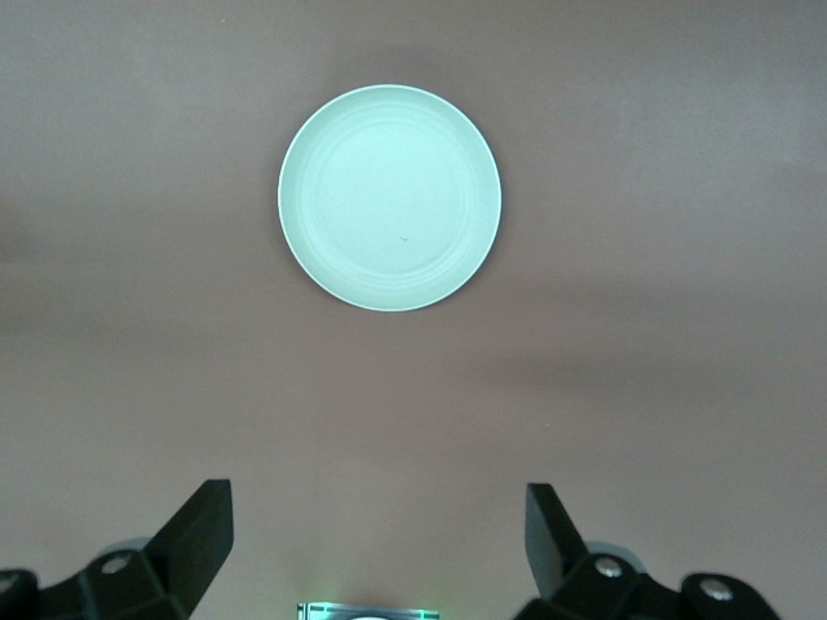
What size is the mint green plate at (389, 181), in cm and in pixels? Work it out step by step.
Actual size ≈ 22.5 cm
Edges: (389, 85), (389, 310)
Size in the image = 310 − 85 = 225 px
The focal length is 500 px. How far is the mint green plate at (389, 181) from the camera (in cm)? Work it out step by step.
Depth = focal length × actual size ÷ size in the image = 500 × 22.5 ÷ 225 = 50.0 cm
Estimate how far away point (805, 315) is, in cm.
55.4
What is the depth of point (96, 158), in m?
0.51
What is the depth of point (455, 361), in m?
0.57
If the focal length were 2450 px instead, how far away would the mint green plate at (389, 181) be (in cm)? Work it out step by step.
Depth = focal length × actual size ÷ size in the image = 2450 × 22.5 ÷ 225 = 245.0 cm
